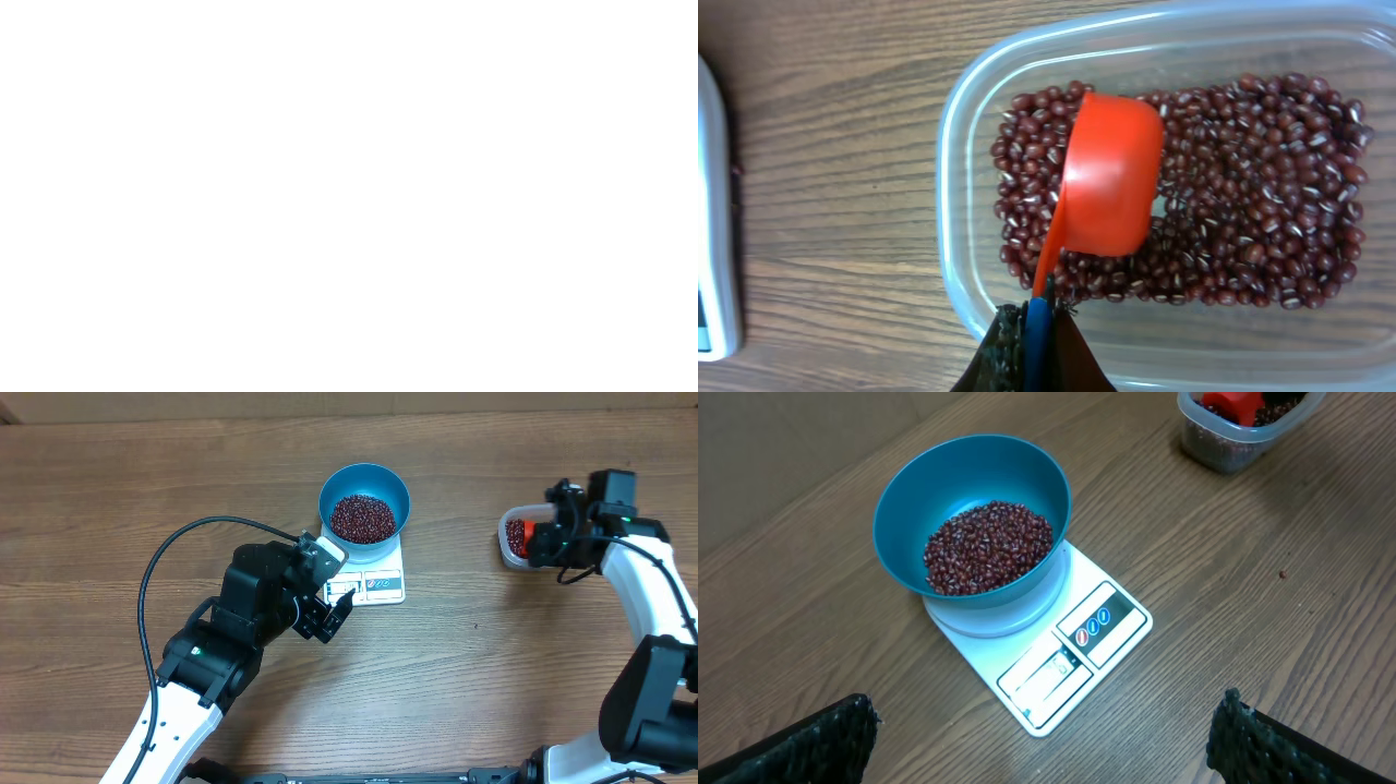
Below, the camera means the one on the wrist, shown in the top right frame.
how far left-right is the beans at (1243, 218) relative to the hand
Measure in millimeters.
81 millimeters to the right
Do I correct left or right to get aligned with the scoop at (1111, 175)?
right
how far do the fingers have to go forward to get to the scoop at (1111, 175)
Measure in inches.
roughly 1.4 inches
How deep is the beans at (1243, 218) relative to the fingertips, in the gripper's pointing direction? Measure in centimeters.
roughly 5.5 centimeters
